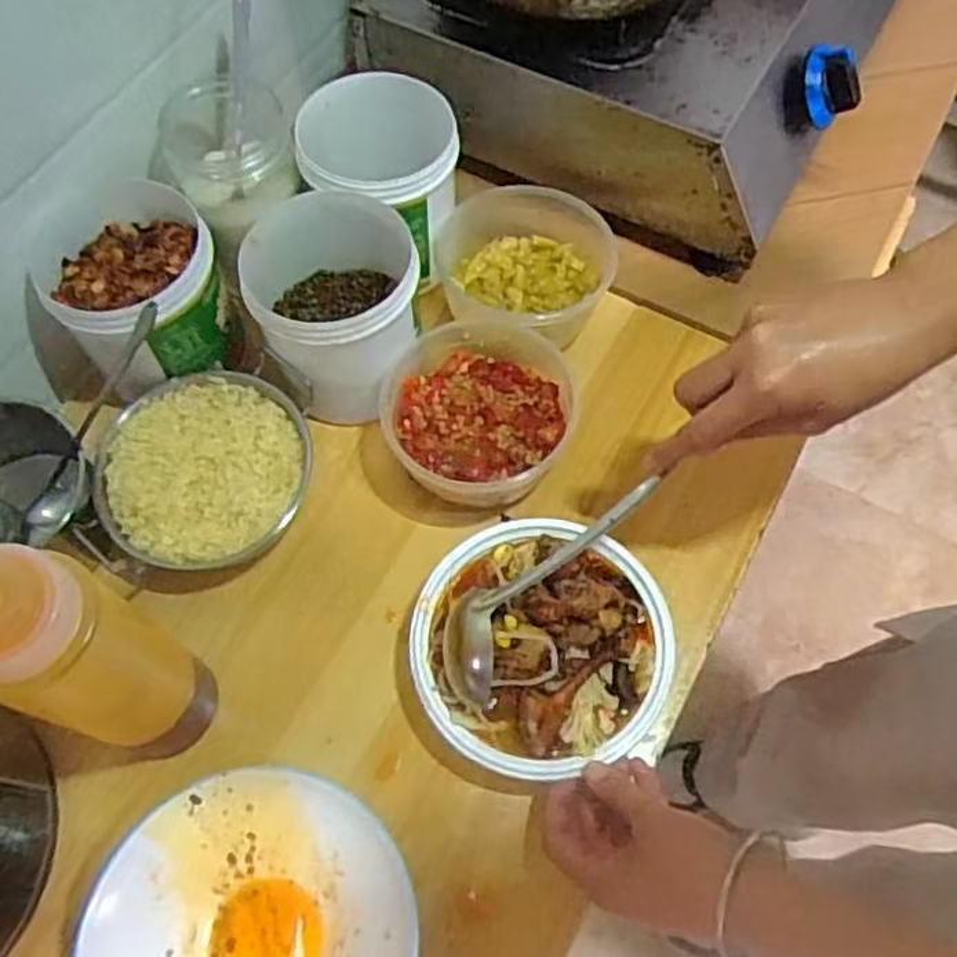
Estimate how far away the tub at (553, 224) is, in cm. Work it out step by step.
Edge pixels: (435, 267), (618, 267)
Real size ≈ 13.7 cm
Size in the image = 618 − 435 = 183 px
Focal length ≈ 850 px
Distance = focal length × real size / size in the image = 850 × 13.7 / 183 = 63.6 cm
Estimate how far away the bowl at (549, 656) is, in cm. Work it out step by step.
Edge pixels: (534, 517), (534, 788)
Real size ≈ 16.6 cm
Size in the image = 788 − 517 = 271 px
Distance = focal length × real size / size in the image = 850 × 16.6 / 271 = 52.1 cm
